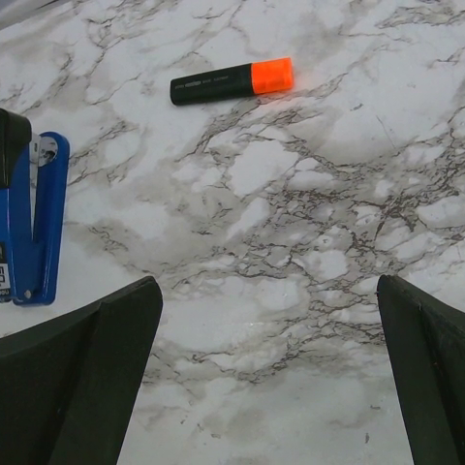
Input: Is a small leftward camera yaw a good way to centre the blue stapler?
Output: yes
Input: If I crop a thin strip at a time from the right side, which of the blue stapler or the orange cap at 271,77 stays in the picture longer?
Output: the blue stapler
